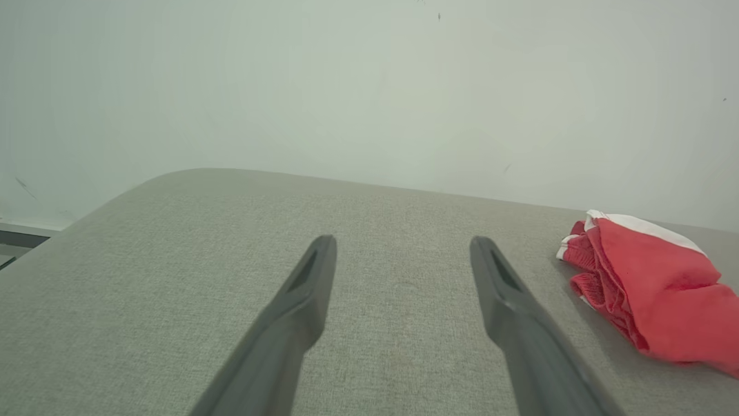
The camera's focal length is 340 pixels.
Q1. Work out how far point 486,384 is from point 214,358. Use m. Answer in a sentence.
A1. The distance is about 0.184m.

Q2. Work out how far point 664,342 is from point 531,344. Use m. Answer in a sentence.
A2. The distance is about 0.228m.

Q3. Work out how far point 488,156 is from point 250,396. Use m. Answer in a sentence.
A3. The distance is about 0.677m.

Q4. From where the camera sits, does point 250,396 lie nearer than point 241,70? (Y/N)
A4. Y

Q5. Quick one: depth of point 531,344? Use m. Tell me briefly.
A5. 0.068m from the camera.

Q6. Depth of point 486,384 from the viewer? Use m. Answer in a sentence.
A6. Its depth is about 0.211m.

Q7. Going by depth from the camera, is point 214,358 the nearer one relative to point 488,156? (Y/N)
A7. Y

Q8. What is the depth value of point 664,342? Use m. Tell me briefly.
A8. Roughly 0.205m.

